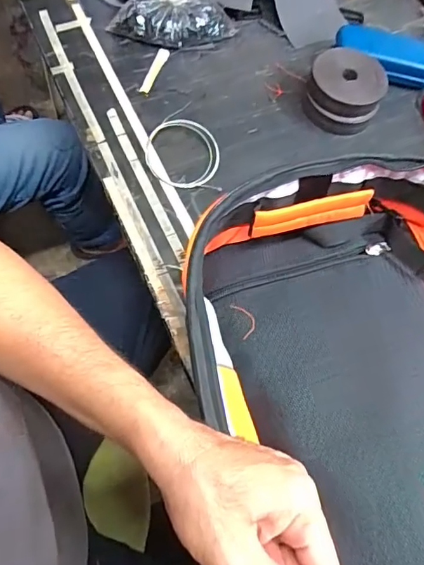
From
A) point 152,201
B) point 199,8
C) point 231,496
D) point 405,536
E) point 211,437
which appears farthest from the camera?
point 199,8

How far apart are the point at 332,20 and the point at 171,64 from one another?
0.26m

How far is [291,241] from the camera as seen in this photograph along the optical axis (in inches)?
20.62

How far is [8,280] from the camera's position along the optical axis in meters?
0.34

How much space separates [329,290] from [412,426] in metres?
0.16

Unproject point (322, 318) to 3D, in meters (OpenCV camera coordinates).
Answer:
(0.116, 0.036, 0.514)

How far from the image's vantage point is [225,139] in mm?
607

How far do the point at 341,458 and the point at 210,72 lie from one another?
50.9 cm

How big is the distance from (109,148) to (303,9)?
1.269 feet

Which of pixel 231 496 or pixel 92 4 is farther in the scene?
pixel 92 4

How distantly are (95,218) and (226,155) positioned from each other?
1.592 ft

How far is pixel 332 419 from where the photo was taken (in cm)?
50.0

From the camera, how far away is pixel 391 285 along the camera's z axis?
20.55 inches

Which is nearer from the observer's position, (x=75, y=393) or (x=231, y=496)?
(x=231, y=496)

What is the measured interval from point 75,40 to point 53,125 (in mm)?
241

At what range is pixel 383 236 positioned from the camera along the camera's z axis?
53.1 centimetres

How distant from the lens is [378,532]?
1.545ft

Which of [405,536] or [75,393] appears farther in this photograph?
[405,536]

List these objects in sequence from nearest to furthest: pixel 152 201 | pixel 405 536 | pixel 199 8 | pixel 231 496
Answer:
1. pixel 231 496
2. pixel 405 536
3. pixel 152 201
4. pixel 199 8

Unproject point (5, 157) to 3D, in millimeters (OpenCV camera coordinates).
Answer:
(-362, -220, 785)

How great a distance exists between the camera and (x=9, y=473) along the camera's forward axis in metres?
0.32

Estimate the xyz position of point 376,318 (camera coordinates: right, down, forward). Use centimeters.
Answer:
(17.4, 3.6, 51.9)

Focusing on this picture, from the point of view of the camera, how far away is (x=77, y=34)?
658mm
